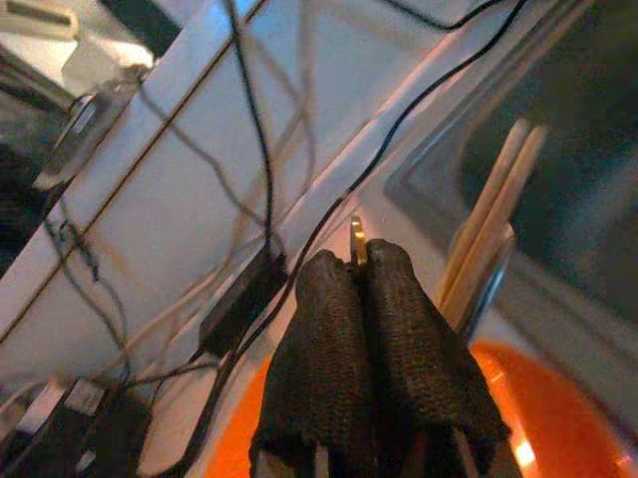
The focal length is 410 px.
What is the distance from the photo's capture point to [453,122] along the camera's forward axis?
0.379m

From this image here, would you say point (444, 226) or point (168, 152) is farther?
point (168, 152)

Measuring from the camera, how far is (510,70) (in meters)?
0.361

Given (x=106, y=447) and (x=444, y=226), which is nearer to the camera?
(x=444, y=226)

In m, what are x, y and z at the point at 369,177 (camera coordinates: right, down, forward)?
(0.053, -0.069, 0.448)

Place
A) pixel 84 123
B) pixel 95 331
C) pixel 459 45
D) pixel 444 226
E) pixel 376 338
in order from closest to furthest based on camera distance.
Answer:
1. pixel 376 338
2. pixel 444 226
3. pixel 84 123
4. pixel 459 45
5. pixel 95 331

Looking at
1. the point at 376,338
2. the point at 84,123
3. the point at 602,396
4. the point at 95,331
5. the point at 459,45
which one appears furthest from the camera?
the point at 95,331

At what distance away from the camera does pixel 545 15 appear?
1.198 feet

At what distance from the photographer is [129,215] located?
44.5cm

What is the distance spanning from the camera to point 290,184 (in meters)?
0.468

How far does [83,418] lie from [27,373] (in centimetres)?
12.7

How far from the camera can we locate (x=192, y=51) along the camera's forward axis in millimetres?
373

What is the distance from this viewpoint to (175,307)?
503mm

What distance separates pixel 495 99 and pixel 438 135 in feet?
0.191

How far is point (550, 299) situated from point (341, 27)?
1.076 feet

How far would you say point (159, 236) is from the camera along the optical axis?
1.509ft

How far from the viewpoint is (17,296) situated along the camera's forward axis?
46.0 cm

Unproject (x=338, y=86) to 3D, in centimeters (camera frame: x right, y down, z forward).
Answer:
(1.8, -16.4, 42.7)

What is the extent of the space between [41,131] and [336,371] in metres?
0.565

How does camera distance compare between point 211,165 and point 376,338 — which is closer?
point 376,338

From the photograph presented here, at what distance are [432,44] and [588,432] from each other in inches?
15.44

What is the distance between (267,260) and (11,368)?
373 mm

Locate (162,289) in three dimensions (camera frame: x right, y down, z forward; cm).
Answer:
(-19.3, 6.0, 49.1)
